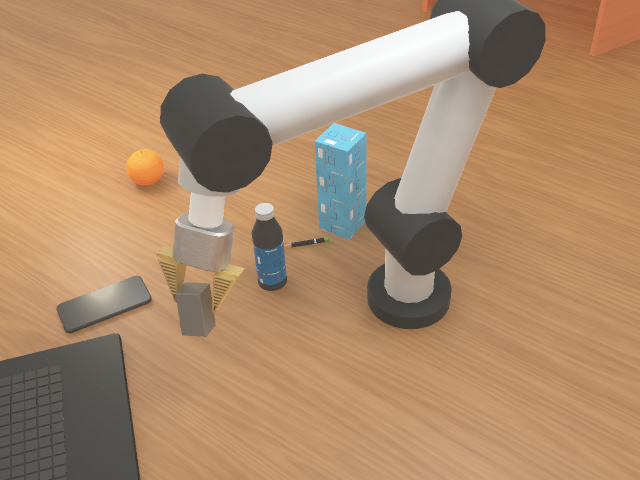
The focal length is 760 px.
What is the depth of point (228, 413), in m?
1.134
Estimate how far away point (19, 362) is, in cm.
120.9
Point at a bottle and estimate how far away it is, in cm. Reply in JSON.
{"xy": [268, 249], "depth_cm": 125.9}
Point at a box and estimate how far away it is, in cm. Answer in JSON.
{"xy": [341, 179], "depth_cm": 133.1}
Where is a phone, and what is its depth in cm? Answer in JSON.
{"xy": [103, 304], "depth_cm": 130.4}
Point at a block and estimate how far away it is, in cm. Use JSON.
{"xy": [195, 309], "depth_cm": 104.7}
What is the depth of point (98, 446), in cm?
108.6
